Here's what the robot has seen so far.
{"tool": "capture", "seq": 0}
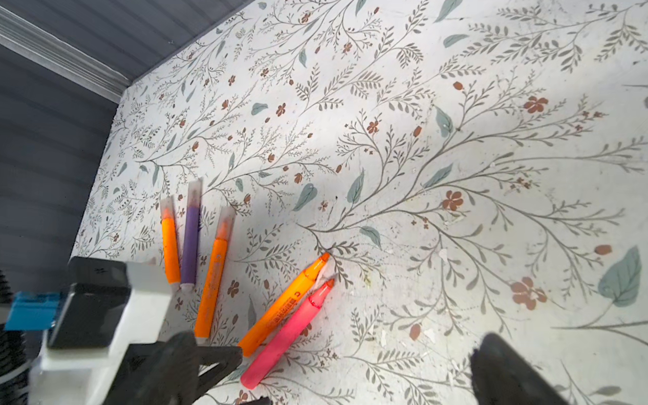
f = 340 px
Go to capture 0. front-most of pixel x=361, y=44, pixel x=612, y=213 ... Pixel x=612, y=213
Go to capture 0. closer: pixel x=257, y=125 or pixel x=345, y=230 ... Pixel x=345, y=230
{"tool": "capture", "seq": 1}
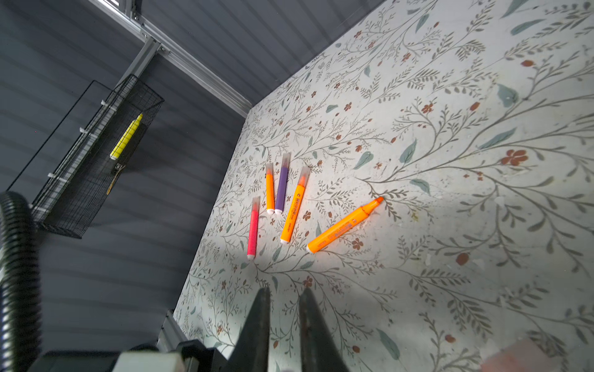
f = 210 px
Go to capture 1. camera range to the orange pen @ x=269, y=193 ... 17.5 in
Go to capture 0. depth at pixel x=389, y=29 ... 13.8 in
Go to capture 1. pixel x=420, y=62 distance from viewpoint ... 11.7 in
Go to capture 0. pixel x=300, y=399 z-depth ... 11.8 in
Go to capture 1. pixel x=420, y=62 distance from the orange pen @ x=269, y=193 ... 12.9 in
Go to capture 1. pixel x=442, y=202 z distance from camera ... 8.2 in
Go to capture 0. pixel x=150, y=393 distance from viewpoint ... 3.1 in
